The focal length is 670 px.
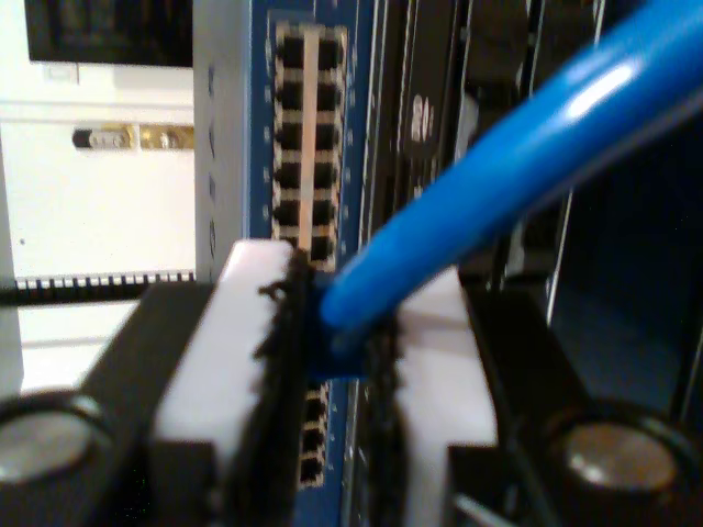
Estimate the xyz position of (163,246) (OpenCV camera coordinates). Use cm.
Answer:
(-69.1, -5.1, 236.3)

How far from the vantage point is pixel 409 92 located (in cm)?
24.5

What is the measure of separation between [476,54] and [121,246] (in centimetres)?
224.6

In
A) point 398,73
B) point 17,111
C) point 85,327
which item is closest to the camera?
point 398,73

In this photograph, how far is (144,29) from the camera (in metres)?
2.126

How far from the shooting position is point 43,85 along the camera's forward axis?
216.6 centimetres

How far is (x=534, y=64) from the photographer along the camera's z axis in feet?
0.841

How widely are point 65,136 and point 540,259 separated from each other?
223.7 centimetres

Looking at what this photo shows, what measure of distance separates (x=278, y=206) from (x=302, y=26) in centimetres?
6.5

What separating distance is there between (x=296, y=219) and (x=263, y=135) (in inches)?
1.33

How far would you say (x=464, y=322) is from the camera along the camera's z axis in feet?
0.275

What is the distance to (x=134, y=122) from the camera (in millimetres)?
2272

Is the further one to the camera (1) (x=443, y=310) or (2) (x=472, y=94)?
(2) (x=472, y=94)

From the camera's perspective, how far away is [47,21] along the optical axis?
2.046 metres

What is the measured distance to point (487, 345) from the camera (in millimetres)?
79

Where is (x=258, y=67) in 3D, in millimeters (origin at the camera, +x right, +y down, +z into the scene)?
(-36, -69, 239)

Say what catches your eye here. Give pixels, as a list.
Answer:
- cable (516,154)
